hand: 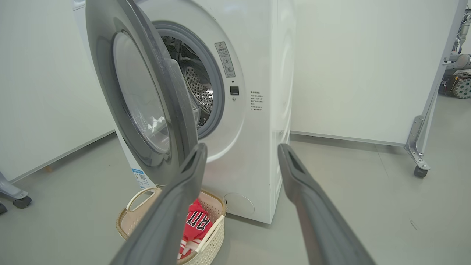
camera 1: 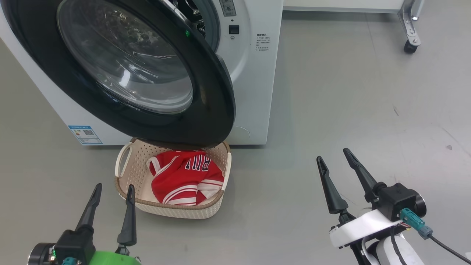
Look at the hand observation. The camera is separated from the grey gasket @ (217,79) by 450 mm.
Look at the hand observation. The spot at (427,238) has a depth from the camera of 521 mm.
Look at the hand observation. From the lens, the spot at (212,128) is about 523 mm away.
